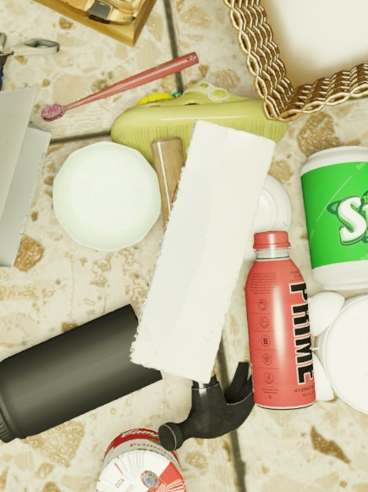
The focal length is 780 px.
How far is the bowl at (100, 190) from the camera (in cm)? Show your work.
Opposite edges: (106, 141), (106, 252)
Real size across the view ~ 12.0 cm
Size in the image = 252 - 141 = 111 px
Depth = focal length * real size / size in the image = 780 * 12.0 / 111 = 84.3 cm
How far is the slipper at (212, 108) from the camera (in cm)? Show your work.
Opposite edges: (110, 131), (262, 108)
Real size across the view ~ 16.6 cm
Size in the image = sqrt((262 - 110)**2 + (131 - 108)**2) = 154 px
Depth = focal length * real size / size in the image = 780 * 16.6 / 154 = 84.1 cm
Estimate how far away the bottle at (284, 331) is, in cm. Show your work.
Opposite edges: (272, 231), (285, 409)
Real size across the view ~ 18.2 cm
Size in the image = sqrt((285 - 272)**2 + (409 - 231)**2) = 178 px
Depth = focal length * real size / size in the image = 780 * 18.2 / 178 = 79.8 cm
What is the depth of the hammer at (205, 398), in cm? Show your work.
Opposite edges: (169, 137), (175, 450)
Real size across the view ~ 32.2 cm
Size in the image = sqrt((175 - 169)**2 + (450 - 137)**2) = 313 px
Depth = focal length * real size / size in the image = 780 * 32.2 / 313 = 80.2 cm
